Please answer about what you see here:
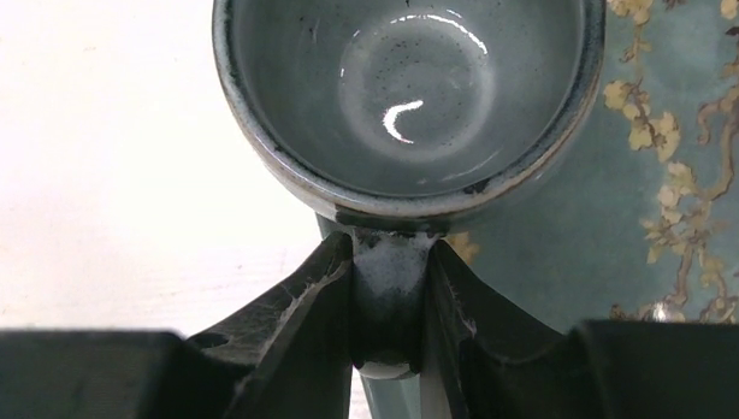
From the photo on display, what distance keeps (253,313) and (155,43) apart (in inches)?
6.13

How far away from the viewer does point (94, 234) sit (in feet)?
0.699

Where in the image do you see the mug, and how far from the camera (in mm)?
(407,55), 135 mm

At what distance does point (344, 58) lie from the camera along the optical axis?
0.443 ft

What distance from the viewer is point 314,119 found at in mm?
127

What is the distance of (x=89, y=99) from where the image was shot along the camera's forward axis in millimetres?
209

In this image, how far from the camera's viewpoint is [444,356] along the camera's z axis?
90mm

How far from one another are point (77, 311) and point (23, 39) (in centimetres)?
11.1

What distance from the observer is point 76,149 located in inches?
8.30

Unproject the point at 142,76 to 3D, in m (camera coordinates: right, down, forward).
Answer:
(-0.089, -0.053, 0.207)

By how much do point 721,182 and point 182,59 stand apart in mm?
212

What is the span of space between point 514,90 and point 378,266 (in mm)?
55

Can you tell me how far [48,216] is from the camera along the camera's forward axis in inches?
8.42

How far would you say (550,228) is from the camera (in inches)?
7.63

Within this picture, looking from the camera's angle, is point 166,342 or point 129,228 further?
point 129,228

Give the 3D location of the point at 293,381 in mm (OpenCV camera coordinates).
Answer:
(-9, 21, 64)

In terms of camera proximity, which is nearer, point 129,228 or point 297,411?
point 297,411

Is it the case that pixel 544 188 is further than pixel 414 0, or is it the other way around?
pixel 544 188
